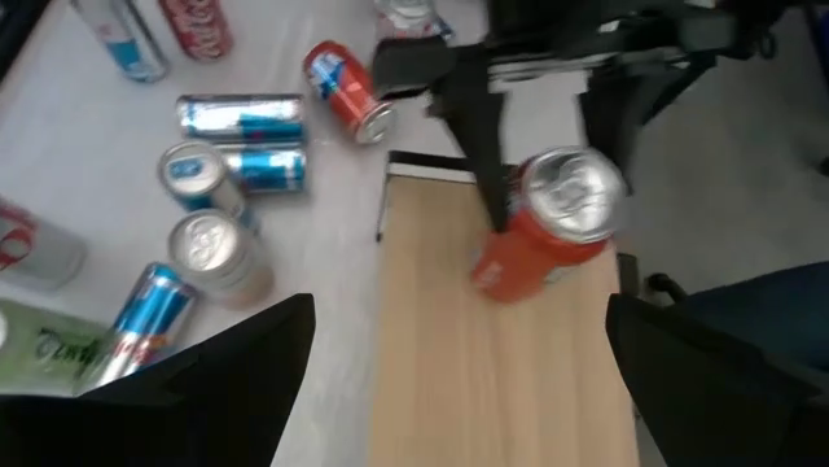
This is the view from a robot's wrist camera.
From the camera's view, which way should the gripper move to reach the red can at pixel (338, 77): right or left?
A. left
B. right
A.
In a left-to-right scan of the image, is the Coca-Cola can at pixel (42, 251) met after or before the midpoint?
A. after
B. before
B.
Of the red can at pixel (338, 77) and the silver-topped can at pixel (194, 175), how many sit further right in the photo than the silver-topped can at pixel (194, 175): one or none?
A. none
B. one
B.
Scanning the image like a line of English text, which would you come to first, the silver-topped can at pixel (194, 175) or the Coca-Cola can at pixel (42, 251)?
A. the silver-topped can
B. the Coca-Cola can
B.
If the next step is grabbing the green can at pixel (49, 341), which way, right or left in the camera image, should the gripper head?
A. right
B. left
B.
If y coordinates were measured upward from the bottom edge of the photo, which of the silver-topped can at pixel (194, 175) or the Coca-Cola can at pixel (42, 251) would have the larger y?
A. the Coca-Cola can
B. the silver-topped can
B.
